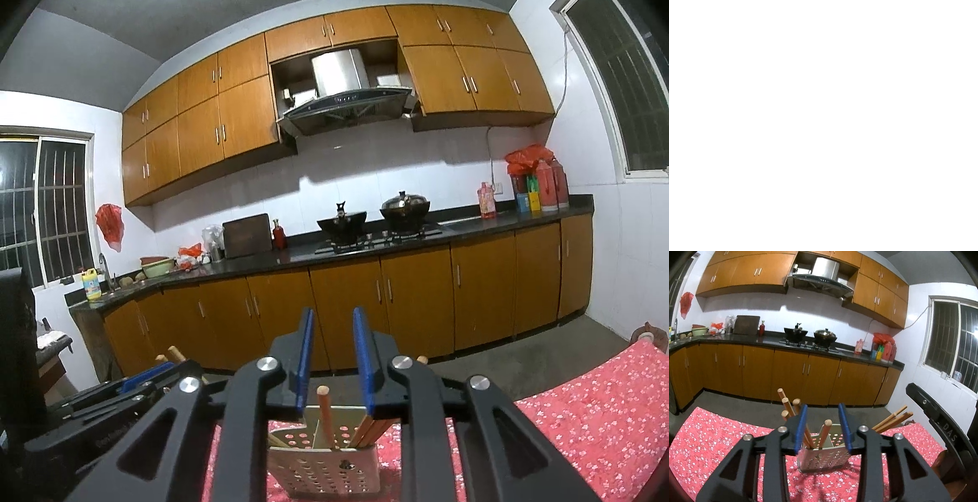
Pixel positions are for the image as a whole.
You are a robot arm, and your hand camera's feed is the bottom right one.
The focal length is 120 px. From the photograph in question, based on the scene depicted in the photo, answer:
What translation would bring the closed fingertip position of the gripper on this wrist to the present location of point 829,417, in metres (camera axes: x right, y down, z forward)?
(0.075, 0.490, 1.335)

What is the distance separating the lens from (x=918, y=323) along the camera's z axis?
1.360 metres

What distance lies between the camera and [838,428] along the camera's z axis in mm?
267

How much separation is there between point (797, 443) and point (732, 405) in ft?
5.125

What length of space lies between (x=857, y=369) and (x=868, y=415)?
76.2 centimetres

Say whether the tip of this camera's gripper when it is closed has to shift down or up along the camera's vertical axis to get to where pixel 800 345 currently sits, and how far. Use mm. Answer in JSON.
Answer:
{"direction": "up", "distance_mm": 396}

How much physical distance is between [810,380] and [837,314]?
1.149 m

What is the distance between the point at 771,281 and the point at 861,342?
1670 mm

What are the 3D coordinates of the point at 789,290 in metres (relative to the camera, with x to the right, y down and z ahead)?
(-0.505, -1.303, 1.408)

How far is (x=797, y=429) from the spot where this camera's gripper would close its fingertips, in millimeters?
51

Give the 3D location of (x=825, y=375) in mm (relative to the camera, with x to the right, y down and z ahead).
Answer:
(28, -9, 1433)

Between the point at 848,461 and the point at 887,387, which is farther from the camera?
the point at 887,387

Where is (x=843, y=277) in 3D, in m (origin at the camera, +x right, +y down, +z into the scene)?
(0.341, -1.668, 1.466)

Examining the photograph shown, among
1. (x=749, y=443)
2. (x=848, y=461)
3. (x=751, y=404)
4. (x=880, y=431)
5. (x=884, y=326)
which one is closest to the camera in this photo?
(x=749, y=443)

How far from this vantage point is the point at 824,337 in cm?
146.6

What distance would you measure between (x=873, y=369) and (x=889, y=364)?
0.377 meters

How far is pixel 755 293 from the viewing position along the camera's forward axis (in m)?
1.282

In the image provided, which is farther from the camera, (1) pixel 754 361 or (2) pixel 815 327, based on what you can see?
(2) pixel 815 327

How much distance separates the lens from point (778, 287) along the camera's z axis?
1.158 metres

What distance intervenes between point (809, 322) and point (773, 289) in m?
0.777

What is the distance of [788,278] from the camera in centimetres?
106.0

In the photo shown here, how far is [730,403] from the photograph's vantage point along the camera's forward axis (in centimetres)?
114.5

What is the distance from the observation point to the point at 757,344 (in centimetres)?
110.3

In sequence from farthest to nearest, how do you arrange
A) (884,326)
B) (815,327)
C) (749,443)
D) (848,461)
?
1. (884,326)
2. (815,327)
3. (848,461)
4. (749,443)

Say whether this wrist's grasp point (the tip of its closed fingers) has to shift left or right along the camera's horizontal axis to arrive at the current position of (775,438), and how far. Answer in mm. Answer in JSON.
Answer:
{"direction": "left", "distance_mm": 32}

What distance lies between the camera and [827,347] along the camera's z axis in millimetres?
1545
